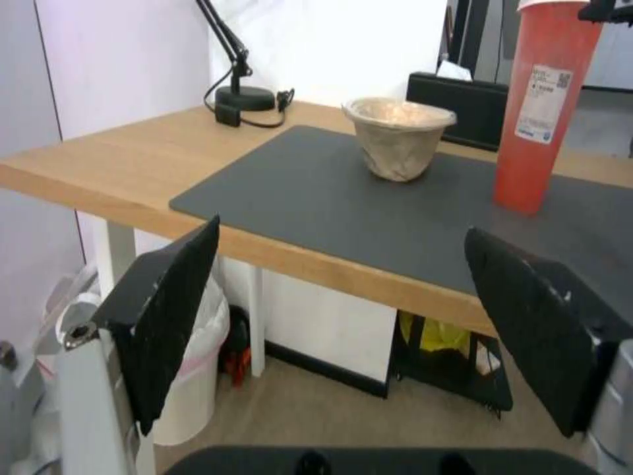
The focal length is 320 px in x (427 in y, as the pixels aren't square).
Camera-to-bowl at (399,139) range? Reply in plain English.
Depth: 15.5 inches.

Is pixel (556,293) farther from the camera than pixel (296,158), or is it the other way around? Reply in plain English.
Looks like pixel (296,158).

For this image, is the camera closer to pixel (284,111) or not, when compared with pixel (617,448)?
no

